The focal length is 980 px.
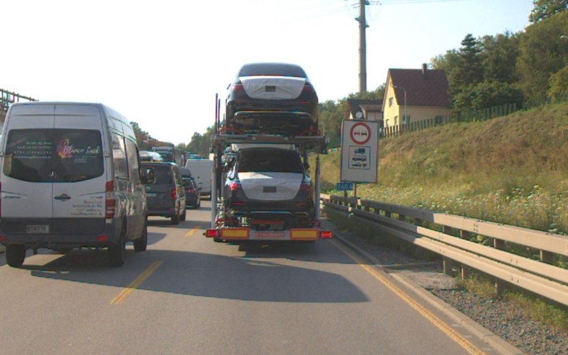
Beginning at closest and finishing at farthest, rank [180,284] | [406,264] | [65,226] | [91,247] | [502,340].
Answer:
[502,340]
[180,284]
[65,226]
[91,247]
[406,264]

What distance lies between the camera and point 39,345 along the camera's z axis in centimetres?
881

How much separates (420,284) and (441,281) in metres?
0.42

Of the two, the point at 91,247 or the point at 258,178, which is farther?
the point at 258,178

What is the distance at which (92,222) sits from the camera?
1504 cm

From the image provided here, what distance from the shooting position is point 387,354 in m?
8.59

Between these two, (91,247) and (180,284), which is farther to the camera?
(91,247)

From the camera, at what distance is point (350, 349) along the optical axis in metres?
8.77

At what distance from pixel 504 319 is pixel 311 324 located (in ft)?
6.75

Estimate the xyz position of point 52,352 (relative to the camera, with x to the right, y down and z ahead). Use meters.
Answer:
(-2.01, 1.45, 8.50)

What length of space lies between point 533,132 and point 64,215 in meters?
48.7

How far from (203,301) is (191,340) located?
2926mm

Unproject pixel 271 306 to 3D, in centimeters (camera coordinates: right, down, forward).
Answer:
(-15, 146, 1160)

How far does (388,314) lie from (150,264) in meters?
6.95

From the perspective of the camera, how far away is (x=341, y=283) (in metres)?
14.3

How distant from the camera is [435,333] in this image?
967 centimetres

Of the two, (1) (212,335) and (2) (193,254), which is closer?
(1) (212,335)

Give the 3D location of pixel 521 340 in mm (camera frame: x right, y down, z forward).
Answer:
(2214, 1452, 9158)

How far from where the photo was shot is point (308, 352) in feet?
28.3

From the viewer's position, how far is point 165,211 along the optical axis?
1242 inches

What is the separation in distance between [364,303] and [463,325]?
2025mm

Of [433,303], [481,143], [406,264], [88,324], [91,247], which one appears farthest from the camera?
[481,143]

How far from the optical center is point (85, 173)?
15.0 m
